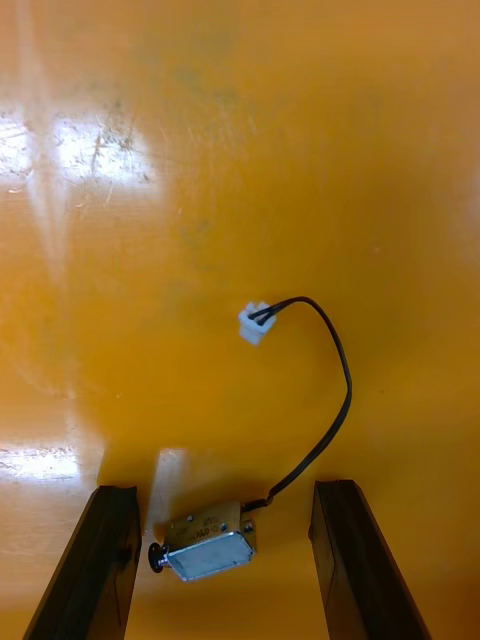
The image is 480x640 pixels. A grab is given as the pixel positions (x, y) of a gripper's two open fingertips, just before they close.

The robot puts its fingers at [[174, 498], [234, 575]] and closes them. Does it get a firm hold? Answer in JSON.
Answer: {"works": true}

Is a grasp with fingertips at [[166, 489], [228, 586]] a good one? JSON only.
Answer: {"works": true}

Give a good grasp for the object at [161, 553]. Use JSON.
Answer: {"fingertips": [[169, 491], [227, 583]]}

